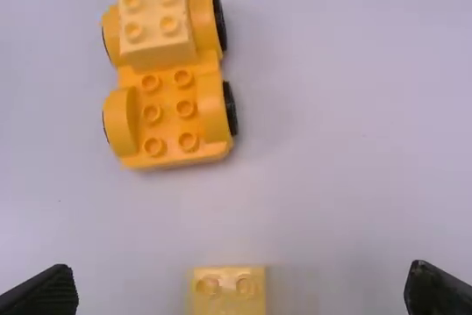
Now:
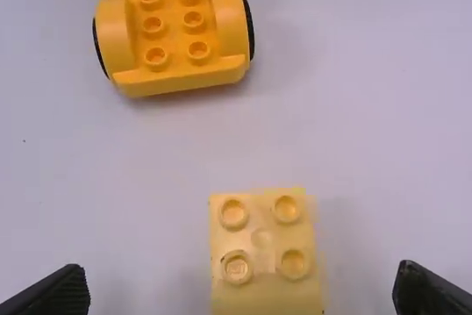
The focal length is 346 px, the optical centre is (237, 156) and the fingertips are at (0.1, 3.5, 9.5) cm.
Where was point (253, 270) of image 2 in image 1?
out of view
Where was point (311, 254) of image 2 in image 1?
out of view
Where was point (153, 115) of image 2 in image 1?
[156, 179]
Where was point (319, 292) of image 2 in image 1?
out of view
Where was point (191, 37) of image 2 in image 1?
[182, 124]
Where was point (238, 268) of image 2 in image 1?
out of view
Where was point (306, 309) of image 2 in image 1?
out of view
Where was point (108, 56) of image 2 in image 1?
[114, 144]
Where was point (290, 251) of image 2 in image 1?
out of view
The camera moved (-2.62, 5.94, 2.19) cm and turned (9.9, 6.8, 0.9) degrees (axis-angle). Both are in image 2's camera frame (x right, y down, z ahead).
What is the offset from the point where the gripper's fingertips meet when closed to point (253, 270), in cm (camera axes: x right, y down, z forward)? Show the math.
Match in image 1: out of view, so can't triangulate
Estimated depth ≈ 9.6 cm
Right of the camera = (x - centre x) · depth / focal length = (253 - 237) · 9.6 / 346 = 0.4 cm
Down from the camera = (y - centre y) · depth / focal length = (270 - 156) · 9.6 / 346 = 3.2 cm
From the fingertips = (right, down, depth) - fingertips = (0.4, 3.2, 9.6) - (0.1, 3.5, 9.5) = (0.3, -0.3, 0.1) cm
Between the fingers? yes
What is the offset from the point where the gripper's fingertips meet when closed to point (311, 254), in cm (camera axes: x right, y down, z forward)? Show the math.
Match in image 1: out of view, so can't triangulate
Estimated depth ≈ 9.8 cm
Right of the camera = (x - centre x) · depth / focal length = (311 - 237) · 9.8 / 346 = 2.1 cm
Down from the camera = (y - centre y) · depth / focal length = (254 - 156) · 9.8 / 346 = 2.8 cm
From the fingertips = (right, down, depth) - fingertips = (2.1, 2.8, 9.8) - (0.1, 3.5, 9.5) = (2.0, -0.7, 0.3) cm
Between the fingers? maybe
